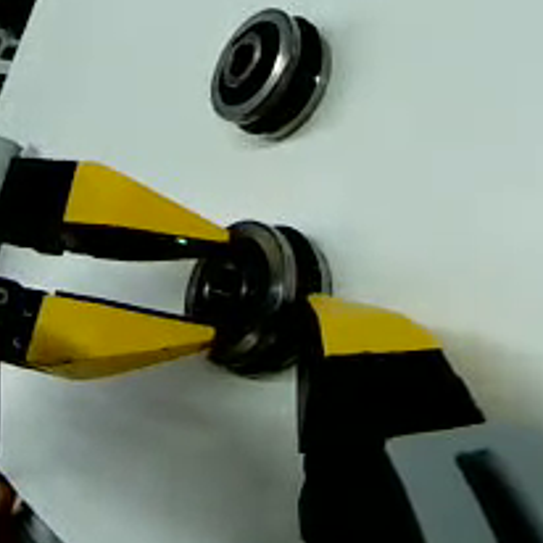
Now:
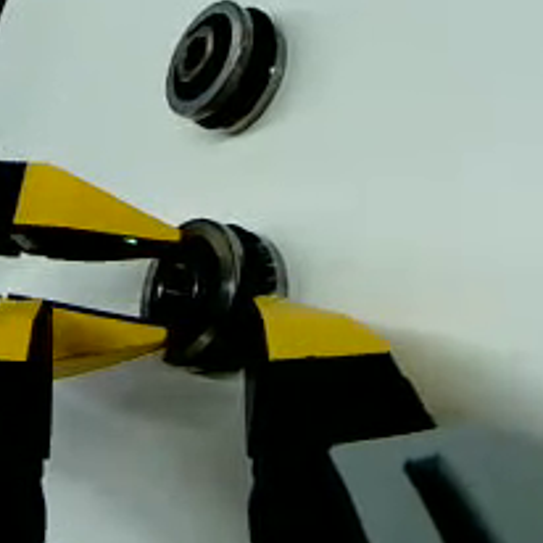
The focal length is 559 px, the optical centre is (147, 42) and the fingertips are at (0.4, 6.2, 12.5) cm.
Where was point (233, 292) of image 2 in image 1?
[282, 293]
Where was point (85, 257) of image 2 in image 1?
[129, 256]
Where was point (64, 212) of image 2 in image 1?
[115, 211]
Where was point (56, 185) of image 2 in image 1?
[107, 185]
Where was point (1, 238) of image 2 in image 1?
[49, 236]
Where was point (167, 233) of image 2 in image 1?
[215, 233]
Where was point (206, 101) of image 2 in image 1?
[253, 107]
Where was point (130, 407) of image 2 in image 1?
[170, 405]
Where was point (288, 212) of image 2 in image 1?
[331, 216]
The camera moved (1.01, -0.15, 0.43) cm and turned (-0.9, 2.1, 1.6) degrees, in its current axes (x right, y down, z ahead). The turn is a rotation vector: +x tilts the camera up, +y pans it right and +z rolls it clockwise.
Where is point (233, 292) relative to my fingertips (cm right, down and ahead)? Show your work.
Match in image 1: (282, 293)
Lens distortion: too large to triangulate
Depth ≈ 12.2 cm
Right of the camera ≈ 2.0 cm
Down from the camera ≈ 5.9 cm
From the fingertips = (right, down, depth) − fingertips = (2.0, 5.9, 12.2) − (0.4, 6.2, 12.5) = (1.6, -0.3, -0.3) cm
If I closed now, would that point be between the fingertips? yes
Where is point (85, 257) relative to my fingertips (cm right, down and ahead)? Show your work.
Match in image 1: (129, 256)
Lens distortion: too large to triangulate
Depth ≈ 15.3 cm
Right of the camera ≈ -1.8 cm
Down from the camera ≈ 6.2 cm
From the fingertips = (right, down, depth) − fingertips = (-1.8, 6.2, 15.3) − (0.4, 6.2, 12.5) = (-2.2, 0.0, 2.8) cm
If I closed now, would that point be between the fingertips? no
